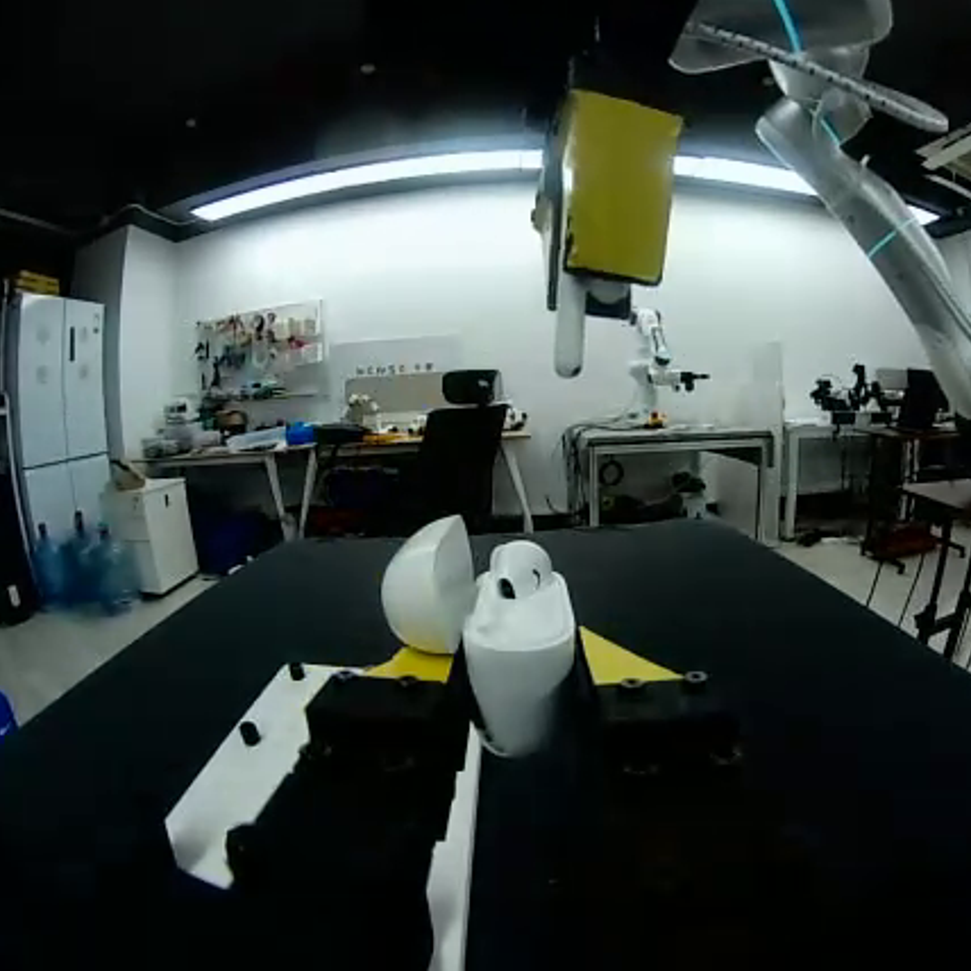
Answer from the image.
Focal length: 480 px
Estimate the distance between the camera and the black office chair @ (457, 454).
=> 207.4cm.
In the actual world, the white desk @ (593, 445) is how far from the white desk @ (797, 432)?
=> 137.9cm.
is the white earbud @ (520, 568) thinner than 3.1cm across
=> Yes.
